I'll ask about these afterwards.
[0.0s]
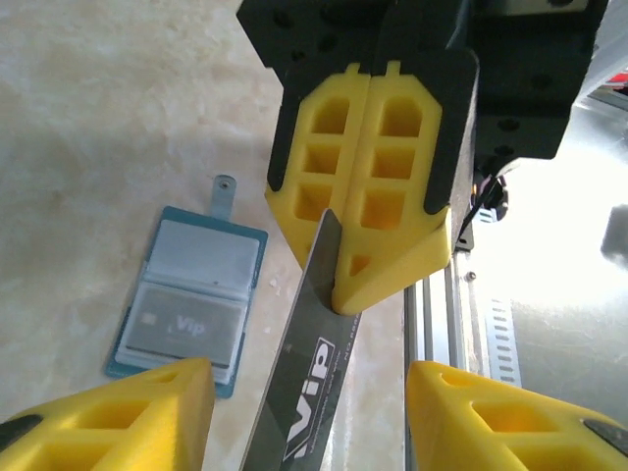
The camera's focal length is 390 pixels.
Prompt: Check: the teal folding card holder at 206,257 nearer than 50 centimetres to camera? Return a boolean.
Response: true

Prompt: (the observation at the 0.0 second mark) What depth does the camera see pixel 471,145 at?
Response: Looks like 10.6 centimetres.

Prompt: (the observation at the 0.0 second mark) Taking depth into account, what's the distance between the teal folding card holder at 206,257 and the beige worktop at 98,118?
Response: It comes to 19.4 centimetres.

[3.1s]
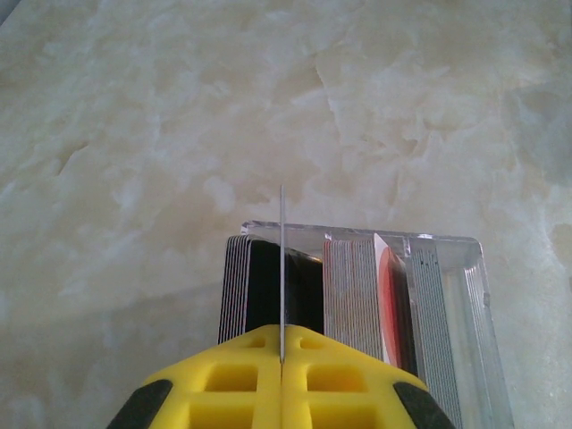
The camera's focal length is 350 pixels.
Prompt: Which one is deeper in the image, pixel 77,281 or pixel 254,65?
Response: That would be pixel 254,65.

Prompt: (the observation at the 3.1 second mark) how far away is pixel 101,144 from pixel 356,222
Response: Approximately 17.2 centimetres.

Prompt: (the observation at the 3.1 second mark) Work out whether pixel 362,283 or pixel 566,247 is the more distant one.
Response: My answer is pixel 566,247.

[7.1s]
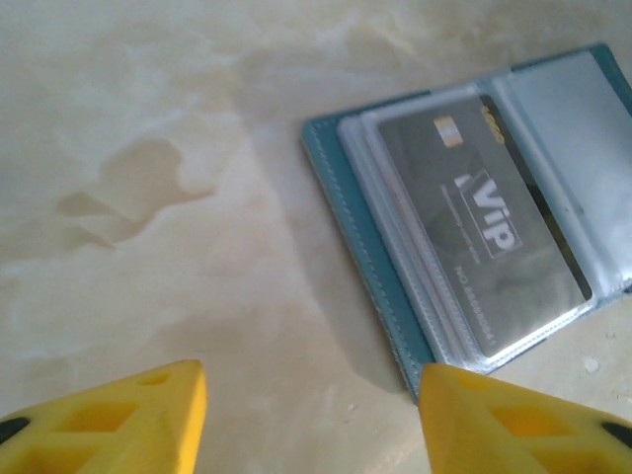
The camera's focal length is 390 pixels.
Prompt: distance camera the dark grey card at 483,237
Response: The depth is 13.3 centimetres.

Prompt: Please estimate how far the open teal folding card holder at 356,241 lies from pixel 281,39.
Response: It comes to 8.4 centimetres.

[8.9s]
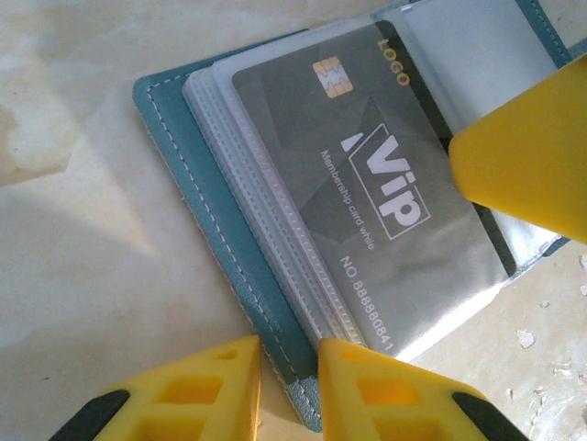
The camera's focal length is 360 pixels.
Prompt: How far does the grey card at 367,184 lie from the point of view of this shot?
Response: 9.9 centimetres or so.

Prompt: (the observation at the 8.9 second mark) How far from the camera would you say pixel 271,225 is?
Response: Pixel 271,225 sits about 9.3 centimetres away.

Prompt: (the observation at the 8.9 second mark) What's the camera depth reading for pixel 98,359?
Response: Somewhere near 8.4 centimetres.

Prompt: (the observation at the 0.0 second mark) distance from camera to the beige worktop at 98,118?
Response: Roughly 40.1 centimetres from the viewpoint.

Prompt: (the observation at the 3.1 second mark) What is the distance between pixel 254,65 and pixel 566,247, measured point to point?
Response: Straight line: 22.6 centimetres.

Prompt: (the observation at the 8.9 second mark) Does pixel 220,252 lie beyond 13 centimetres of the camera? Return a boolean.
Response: false

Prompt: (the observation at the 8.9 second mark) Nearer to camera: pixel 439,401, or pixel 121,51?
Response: Pixel 439,401 is closer to the camera.

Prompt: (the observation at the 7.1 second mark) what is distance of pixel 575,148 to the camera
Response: Maybe 15.7 centimetres.

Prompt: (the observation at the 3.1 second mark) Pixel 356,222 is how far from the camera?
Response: About 20.3 centimetres.

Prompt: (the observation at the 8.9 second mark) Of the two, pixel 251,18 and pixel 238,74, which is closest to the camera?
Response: Pixel 238,74 is nearer the lens.

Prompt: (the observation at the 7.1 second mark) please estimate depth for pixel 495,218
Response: It's about 13.6 centimetres away.

